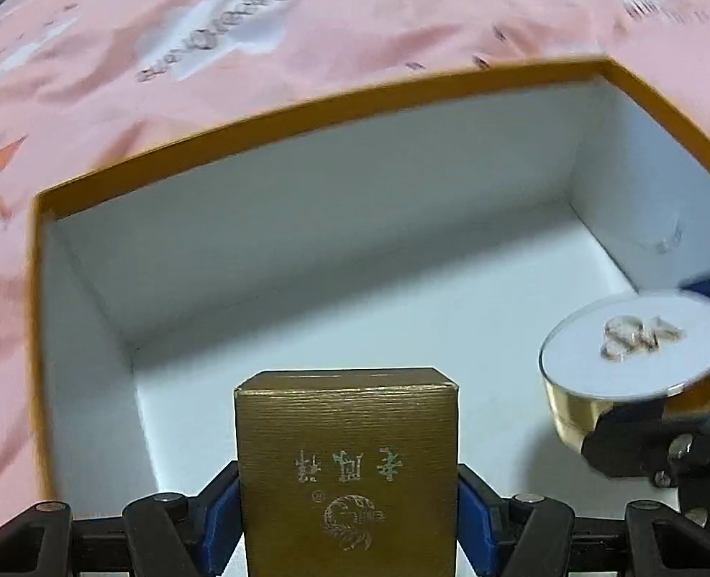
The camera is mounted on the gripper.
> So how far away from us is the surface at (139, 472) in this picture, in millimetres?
The camera is 220 millimetres from the surface at (139, 472).
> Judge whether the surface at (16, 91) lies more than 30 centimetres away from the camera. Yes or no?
yes
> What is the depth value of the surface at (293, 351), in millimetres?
I'd say 279 millimetres.
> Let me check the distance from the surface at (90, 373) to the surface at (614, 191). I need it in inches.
Roughly 11.5 inches in a straight line.
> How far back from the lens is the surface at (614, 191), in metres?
0.289 metres.
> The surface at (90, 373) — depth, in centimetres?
The camera is 20.3 centimetres from the surface at (90, 373).
